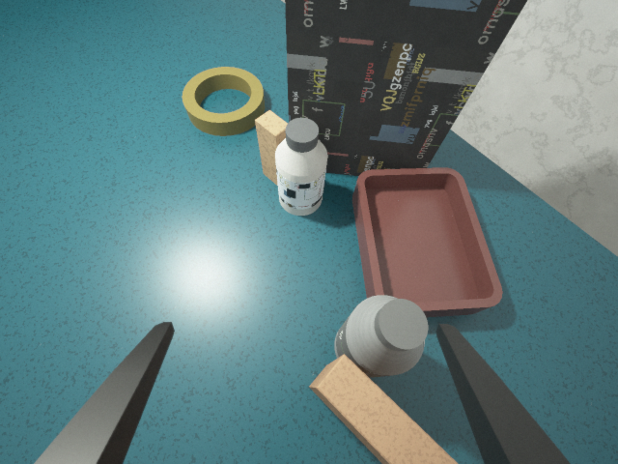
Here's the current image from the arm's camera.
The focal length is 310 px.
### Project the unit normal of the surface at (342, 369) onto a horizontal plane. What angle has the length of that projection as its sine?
0 degrees

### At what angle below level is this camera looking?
64 degrees

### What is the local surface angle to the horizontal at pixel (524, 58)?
90 degrees

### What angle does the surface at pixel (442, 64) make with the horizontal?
90 degrees

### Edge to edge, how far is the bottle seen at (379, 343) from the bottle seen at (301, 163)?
13 centimetres

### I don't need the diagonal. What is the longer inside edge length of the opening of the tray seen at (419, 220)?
15 centimetres

